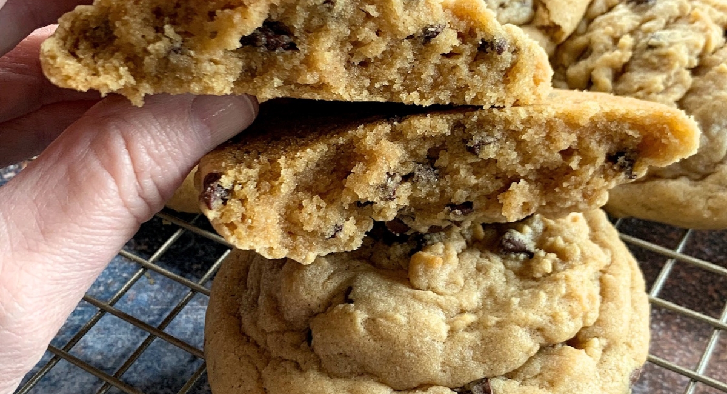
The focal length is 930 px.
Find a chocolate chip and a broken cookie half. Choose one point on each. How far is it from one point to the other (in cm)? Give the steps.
Chocolate chip: pixel (270, 37), depth ≈ 17.4 cm
Broken cookie half: pixel (425, 167), depth ≈ 20.2 cm
Offset across the image ≈ 3.9 cm
Depth offset = 20.2 − 17.4 = 2.8 cm
Straight-line distance = √(offset across the image² + depth offset²) = √(3.9² + 2.8²) = 4.8 cm
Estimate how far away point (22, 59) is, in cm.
23.0
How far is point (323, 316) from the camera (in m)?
0.208
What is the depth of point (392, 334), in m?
0.200
